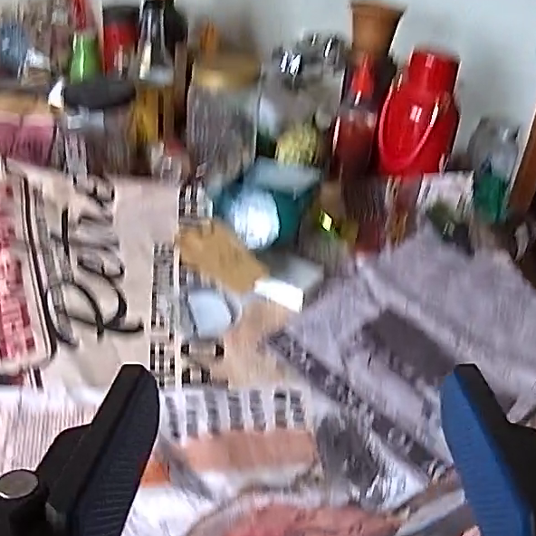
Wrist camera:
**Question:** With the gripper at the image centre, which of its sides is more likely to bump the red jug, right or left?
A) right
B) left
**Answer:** A

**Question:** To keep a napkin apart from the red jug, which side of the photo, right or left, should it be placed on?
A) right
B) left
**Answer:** B

